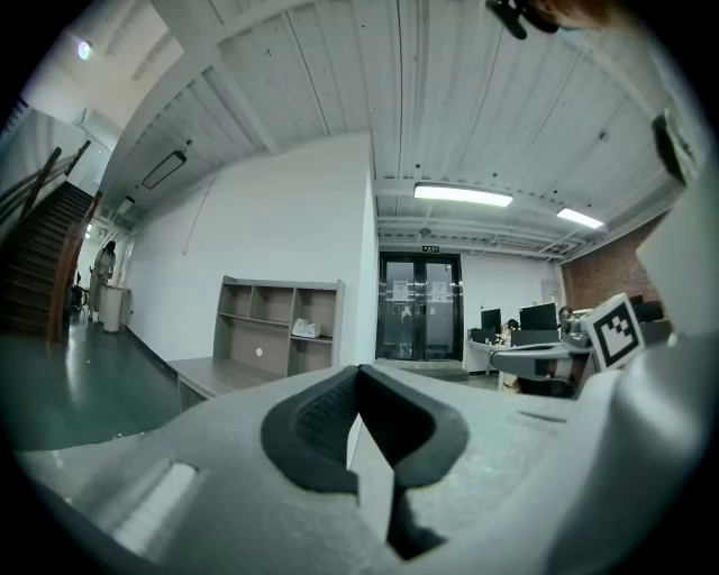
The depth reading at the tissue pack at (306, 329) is 0.9 m.
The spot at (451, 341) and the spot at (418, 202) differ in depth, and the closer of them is the spot at (418, 202).
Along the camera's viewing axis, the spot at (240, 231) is 1.2 m out.
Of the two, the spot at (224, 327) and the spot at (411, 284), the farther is the spot at (411, 284).
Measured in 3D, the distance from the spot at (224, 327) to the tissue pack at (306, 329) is 0.7 m.
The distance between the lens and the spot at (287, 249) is 1.1 m.
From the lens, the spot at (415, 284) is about 3.6 m away.
